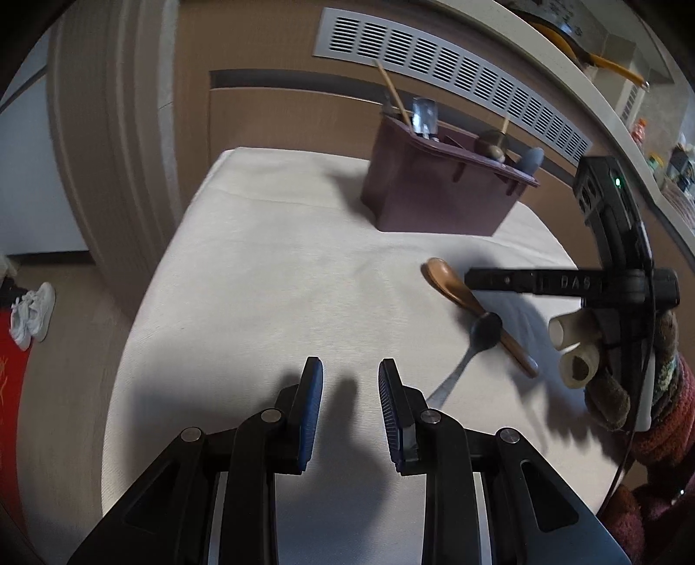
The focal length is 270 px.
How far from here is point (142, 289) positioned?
36.8 cm

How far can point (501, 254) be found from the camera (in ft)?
0.962

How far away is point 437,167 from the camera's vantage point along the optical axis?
0.204 meters

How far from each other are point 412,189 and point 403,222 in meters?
0.040

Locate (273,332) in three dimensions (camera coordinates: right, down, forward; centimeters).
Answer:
(-4.6, 2.4, 15.9)

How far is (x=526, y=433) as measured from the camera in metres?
0.148

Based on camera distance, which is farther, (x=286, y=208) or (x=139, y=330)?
(x=286, y=208)

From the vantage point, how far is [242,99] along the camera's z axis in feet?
0.921

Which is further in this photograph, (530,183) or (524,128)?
(524,128)

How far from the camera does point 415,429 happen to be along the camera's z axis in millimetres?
74

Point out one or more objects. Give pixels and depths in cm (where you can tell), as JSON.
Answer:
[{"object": "maroon utensil caddy", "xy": [439, 196], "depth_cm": 23.4}, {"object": "cream cloth", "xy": [269, 278], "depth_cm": 18.4}, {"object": "metal spoon", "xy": [482, 335], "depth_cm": 19.4}, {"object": "wooden spoon", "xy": [461, 296], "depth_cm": 21.5}, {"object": "white vent grille", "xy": [456, 74]}]

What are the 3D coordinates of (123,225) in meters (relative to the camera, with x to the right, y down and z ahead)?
(-0.319, -0.096, 0.267)

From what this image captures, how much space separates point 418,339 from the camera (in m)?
0.183

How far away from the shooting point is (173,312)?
0.475 feet

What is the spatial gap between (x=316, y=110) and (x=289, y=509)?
427 millimetres

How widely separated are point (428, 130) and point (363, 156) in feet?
0.530

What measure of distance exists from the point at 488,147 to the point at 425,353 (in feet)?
0.687

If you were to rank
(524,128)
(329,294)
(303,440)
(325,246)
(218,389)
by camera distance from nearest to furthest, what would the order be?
1. (303,440)
2. (218,389)
3. (329,294)
4. (325,246)
5. (524,128)
